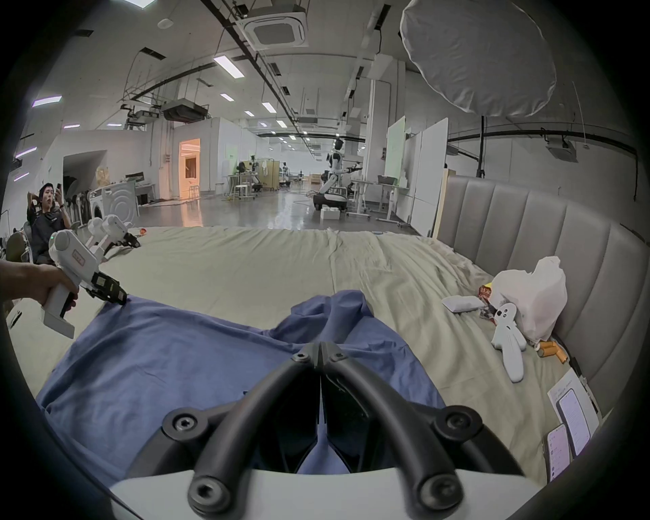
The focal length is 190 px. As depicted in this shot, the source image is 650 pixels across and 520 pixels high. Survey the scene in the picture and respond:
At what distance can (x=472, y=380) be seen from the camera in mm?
210

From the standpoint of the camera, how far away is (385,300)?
1.344ft

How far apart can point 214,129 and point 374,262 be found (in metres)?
7.375

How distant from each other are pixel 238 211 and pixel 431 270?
4051 millimetres

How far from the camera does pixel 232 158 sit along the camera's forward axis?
19.385 feet

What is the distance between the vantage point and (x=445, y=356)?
263 mm

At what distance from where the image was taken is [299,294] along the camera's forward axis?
0.417 meters

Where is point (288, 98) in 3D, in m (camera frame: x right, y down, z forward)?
(-1.374, -6.109, 5.501)

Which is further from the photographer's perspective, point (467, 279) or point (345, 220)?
point (345, 220)

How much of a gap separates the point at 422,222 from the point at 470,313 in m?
2.626

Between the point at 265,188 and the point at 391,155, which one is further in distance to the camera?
the point at 265,188

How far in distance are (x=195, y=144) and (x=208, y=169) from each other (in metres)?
1.246

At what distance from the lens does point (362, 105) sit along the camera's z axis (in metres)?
5.090

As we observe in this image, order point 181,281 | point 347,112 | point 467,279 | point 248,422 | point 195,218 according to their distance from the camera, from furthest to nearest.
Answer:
point 347,112, point 195,218, point 467,279, point 181,281, point 248,422

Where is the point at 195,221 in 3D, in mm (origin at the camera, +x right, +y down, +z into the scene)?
(-2464, -736, 3086)

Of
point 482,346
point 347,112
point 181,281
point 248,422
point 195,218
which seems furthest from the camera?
point 347,112

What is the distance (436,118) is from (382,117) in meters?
2.441

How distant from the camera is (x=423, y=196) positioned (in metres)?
2.642

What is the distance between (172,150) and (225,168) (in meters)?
2.431

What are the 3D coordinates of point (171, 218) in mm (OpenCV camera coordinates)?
(-3395, -928, 3300)

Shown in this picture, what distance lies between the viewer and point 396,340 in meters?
0.291

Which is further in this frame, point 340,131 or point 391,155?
point 340,131

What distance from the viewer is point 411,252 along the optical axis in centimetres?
69.1
